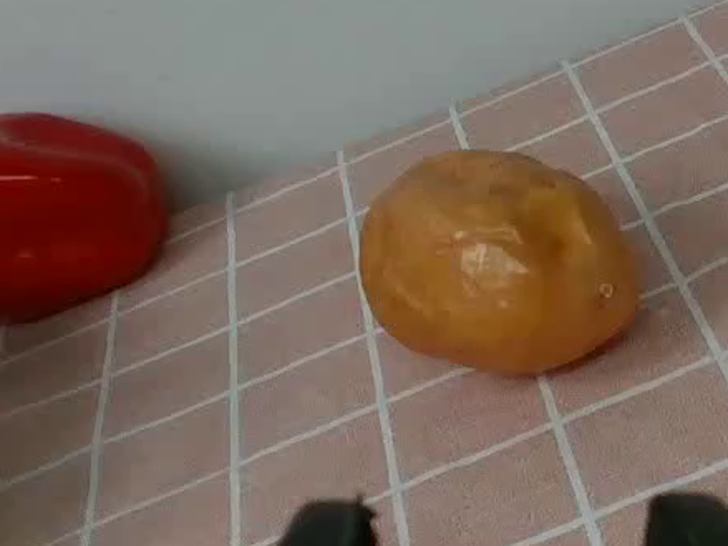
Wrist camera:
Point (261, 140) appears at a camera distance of six hundred sixteen millimetres.
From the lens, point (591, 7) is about five hundred ninety-two millimetres away.
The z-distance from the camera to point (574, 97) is five hundred sixty-eight millimetres.
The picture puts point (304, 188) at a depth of five hundred ninety-six millimetres.
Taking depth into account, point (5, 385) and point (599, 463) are two hundred sixty millimetres apart.
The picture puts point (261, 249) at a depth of five hundred sixty-nine millimetres.
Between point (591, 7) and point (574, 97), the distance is forty-six millimetres.
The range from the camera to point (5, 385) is five hundred sixty-nine millimetres.
